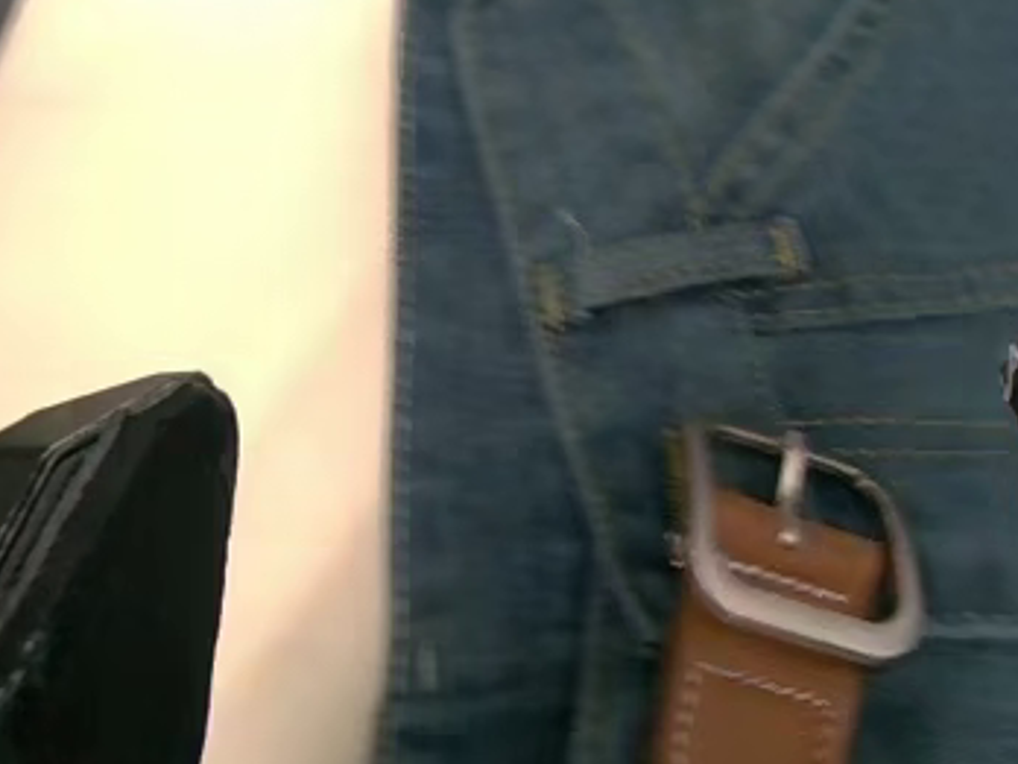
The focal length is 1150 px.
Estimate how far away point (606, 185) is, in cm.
25.2
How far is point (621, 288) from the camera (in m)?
0.237
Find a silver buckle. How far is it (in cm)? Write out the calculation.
Location: (870, 642)
Edge pixels: (682, 541), (910, 547)
Size in pixels = sqrt((910 - 682)**2 + (547 - 541)**2) = 228 px
Physical size ~ 3.9 cm
Depth = focal length * physical size / size in pixels = 1150 * 3.9 / 228 = 19.7 cm
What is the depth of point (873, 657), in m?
0.178
